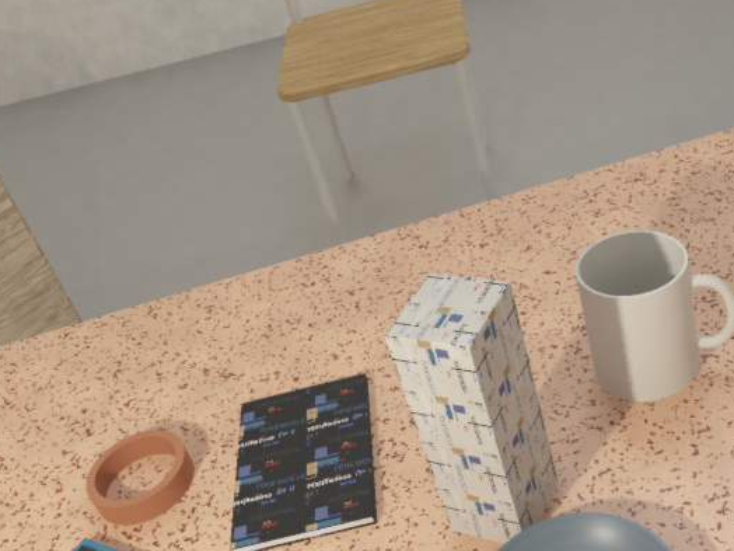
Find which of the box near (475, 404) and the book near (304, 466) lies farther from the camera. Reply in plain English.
Of the two, the box near (475, 404) and the book near (304, 466), the farther is the book.
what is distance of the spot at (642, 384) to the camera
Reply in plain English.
The range from the camera to the spot at (642, 384) is 84.8 centimetres.
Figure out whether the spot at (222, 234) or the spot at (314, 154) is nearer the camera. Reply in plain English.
Looking at the spot at (314, 154) and the spot at (222, 234), the camera sits closer to the spot at (314, 154).
